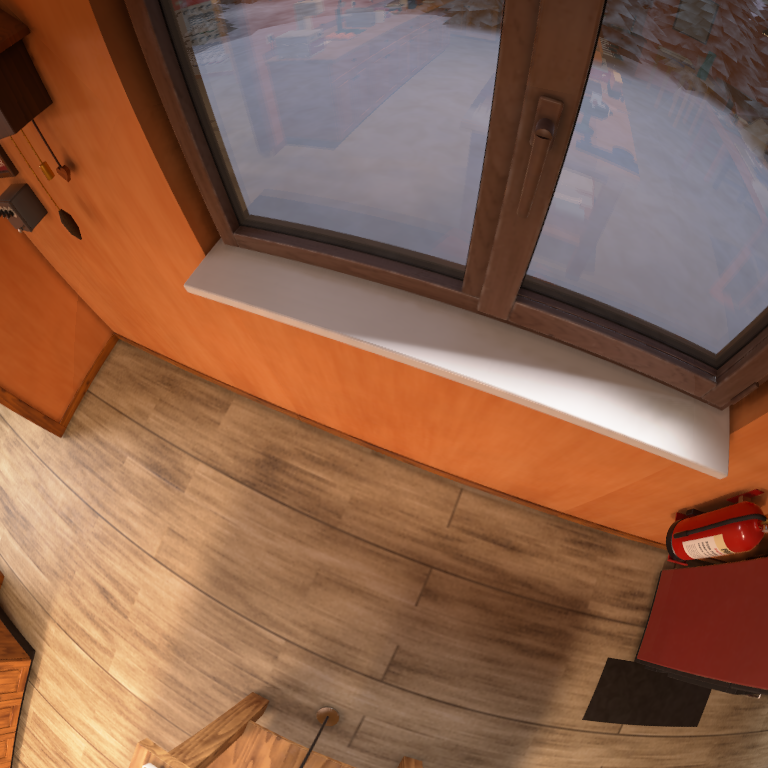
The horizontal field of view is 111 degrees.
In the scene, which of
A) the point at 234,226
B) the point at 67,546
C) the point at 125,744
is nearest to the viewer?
the point at 234,226

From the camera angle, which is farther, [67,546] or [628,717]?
[67,546]

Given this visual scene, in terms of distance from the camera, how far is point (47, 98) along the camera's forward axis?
0.48 meters

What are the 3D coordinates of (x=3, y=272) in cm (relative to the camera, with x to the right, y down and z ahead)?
(-186.0, -54.5, 123.7)

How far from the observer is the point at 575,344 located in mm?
678

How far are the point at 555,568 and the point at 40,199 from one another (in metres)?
2.57

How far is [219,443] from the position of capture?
6.084ft

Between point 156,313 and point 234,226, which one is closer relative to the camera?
point 234,226

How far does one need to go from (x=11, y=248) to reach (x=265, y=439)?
1672 millimetres

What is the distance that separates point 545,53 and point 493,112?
4.52 inches

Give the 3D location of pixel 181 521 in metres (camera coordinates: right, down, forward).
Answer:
(-0.991, 0.673, 1.681)

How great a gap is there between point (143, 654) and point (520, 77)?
2.39m

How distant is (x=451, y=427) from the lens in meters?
1.22

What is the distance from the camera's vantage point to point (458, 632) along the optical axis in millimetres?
1437

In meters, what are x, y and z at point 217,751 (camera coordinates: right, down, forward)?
(-0.535, 1.182, 0.796)

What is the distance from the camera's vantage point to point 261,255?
2.840ft

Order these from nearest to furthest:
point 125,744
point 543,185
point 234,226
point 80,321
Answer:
1. point 543,185
2. point 234,226
3. point 125,744
4. point 80,321

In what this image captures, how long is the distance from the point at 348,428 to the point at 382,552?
56.5 centimetres

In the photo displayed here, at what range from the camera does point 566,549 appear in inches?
61.53

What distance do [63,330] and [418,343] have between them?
7.080 feet

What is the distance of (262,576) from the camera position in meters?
1.57

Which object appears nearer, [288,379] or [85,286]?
[288,379]

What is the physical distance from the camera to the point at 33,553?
5.117ft
